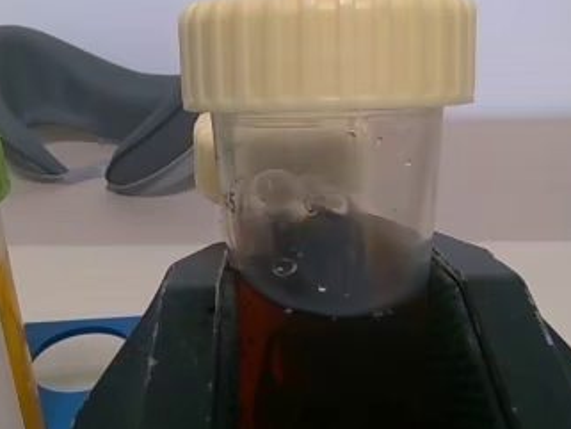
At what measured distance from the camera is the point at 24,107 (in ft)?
1.535

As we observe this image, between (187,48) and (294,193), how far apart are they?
0.019 m

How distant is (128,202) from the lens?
0.398m

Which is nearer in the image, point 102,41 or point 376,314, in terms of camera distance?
point 376,314

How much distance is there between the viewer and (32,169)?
0.427 meters

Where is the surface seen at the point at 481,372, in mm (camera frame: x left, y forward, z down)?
(-18, 66, 15)

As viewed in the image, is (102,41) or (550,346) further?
(102,41)

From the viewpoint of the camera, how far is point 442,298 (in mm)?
77

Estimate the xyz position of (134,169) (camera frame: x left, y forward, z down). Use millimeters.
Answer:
(86, 397, -25)

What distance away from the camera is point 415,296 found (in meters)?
0.077

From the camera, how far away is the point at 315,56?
67mm

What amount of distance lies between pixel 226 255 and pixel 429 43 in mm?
34

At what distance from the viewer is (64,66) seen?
47.7 centimetres

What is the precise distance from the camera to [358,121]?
6.9 cm

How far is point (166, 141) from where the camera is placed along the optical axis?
397 millimetres

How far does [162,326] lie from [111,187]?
34.6cm

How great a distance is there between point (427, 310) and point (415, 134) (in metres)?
0.021

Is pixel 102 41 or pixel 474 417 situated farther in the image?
pixel 102 41

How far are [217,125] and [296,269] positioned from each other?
1.8cm

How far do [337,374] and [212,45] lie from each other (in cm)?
3.7

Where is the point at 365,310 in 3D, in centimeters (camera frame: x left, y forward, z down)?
(-0.8, 7.5, 1.0)
